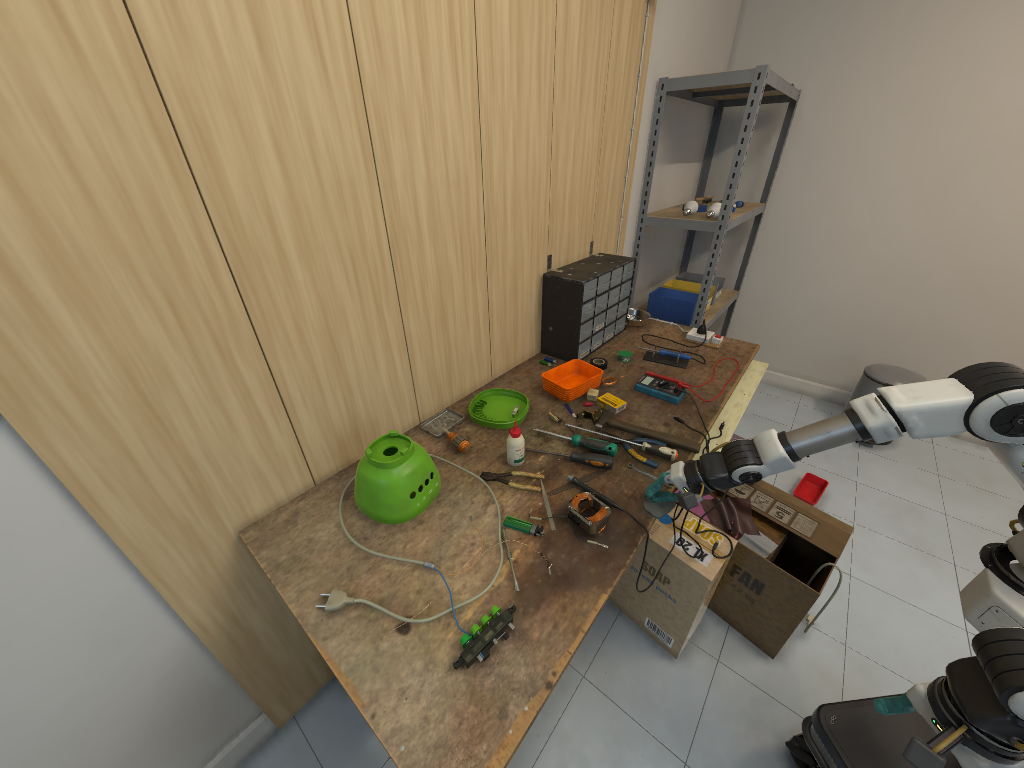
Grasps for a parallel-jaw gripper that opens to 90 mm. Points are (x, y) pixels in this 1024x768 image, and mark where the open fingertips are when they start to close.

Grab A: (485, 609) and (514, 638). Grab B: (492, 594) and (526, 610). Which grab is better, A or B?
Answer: A

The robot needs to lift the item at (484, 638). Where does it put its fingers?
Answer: [[473, 614], [503, 655]]

